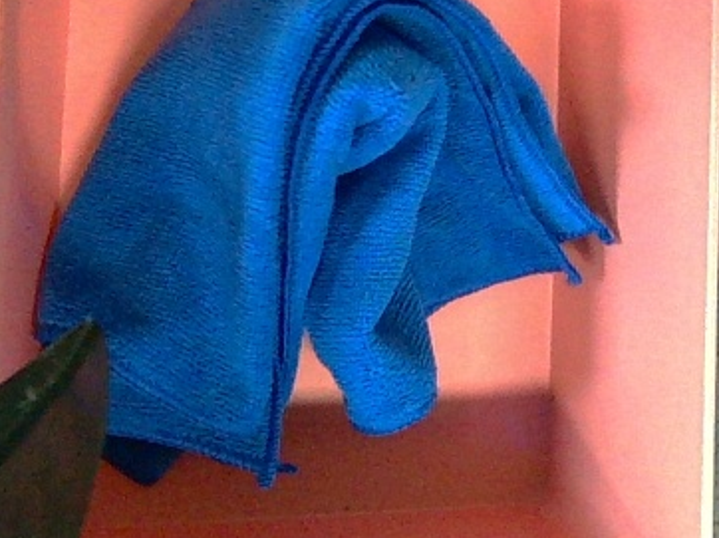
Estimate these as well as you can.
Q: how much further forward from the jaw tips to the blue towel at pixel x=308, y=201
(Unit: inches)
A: 6.0 in from the fingertips.
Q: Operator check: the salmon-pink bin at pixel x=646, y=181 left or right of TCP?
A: Right, that's it.
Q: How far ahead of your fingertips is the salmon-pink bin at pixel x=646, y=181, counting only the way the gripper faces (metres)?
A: Something like 0.194 m.
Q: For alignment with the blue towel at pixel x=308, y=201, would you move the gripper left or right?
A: Left, judging by the image.
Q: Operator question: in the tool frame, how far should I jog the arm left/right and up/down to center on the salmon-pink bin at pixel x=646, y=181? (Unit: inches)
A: Go 4.3 in right and 3.6 in down.
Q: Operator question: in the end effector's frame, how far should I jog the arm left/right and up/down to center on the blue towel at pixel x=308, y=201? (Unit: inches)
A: Move the gripper 0.9 in left and 2.9 in down.
